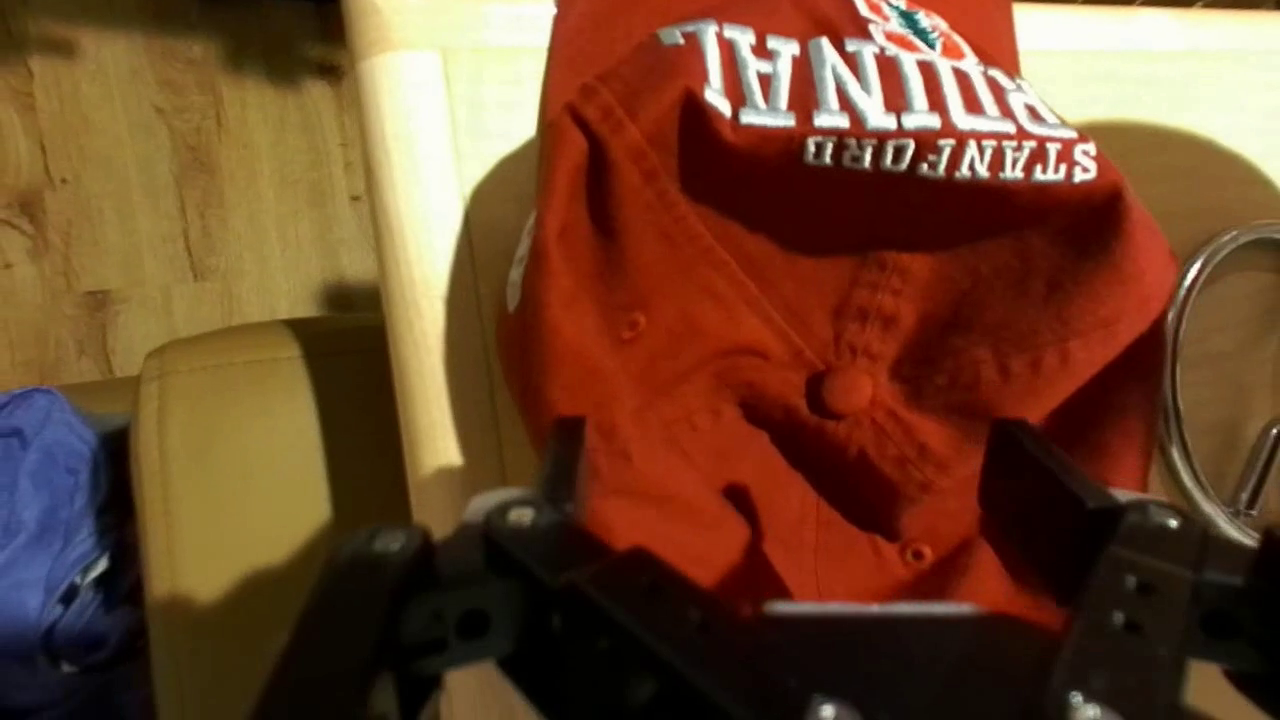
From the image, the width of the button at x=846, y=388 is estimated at 1.6 cm.
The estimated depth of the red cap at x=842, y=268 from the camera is 20.9 cm.
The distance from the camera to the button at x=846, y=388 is 21.0 cm.
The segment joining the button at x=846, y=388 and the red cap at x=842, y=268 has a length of 3.4 cm.
